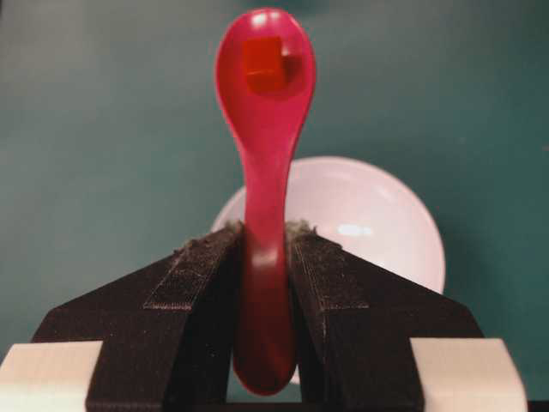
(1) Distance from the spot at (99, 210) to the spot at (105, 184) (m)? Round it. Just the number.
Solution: 0.03
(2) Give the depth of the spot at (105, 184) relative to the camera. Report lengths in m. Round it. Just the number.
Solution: 0.50
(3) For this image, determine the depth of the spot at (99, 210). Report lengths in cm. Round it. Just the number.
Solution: 48
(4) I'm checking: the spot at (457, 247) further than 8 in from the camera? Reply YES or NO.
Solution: YES
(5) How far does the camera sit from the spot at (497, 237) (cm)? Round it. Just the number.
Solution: 42
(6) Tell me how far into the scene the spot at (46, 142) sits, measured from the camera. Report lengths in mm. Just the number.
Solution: 529
